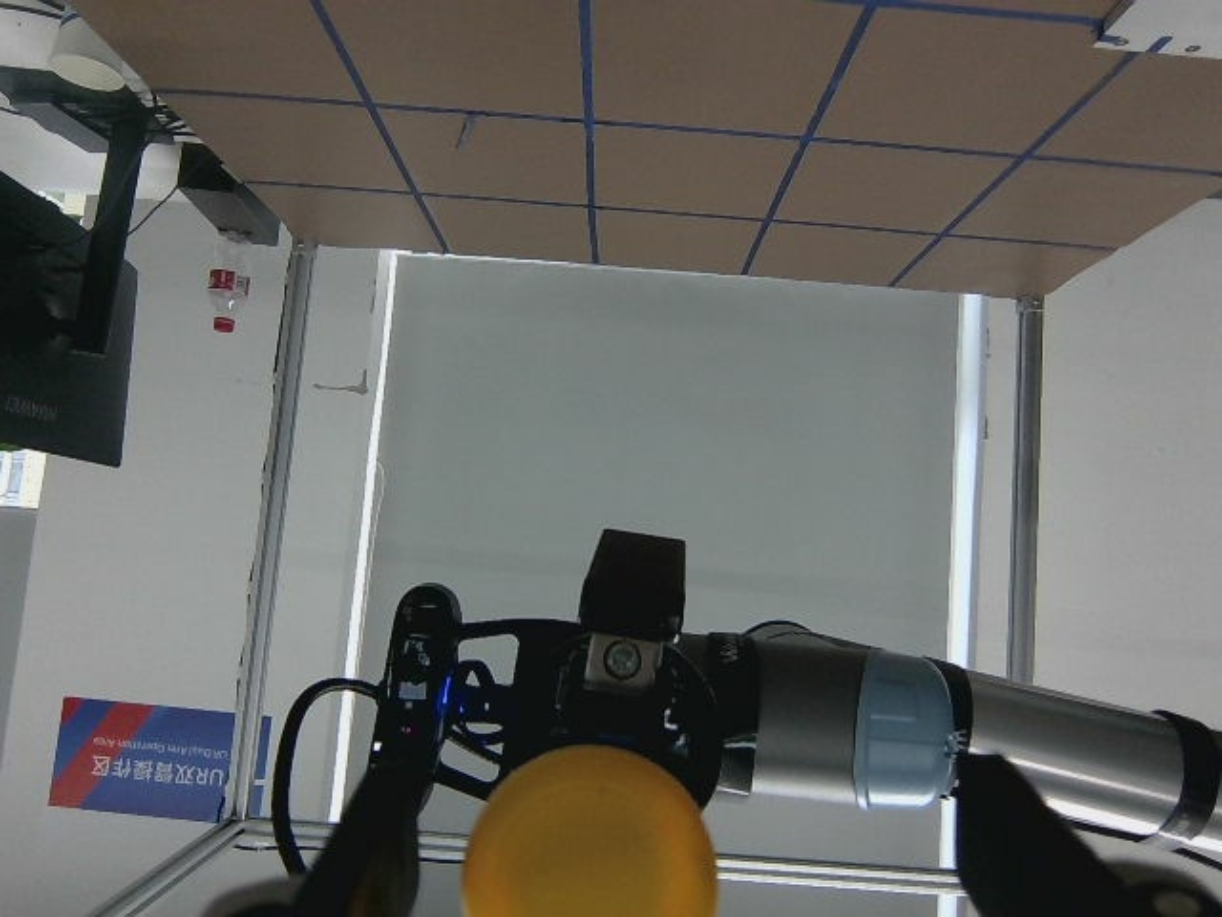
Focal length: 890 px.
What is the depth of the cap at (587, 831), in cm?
28.1
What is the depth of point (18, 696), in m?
2.422
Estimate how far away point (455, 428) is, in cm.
247.3
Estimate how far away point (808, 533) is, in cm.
243.5
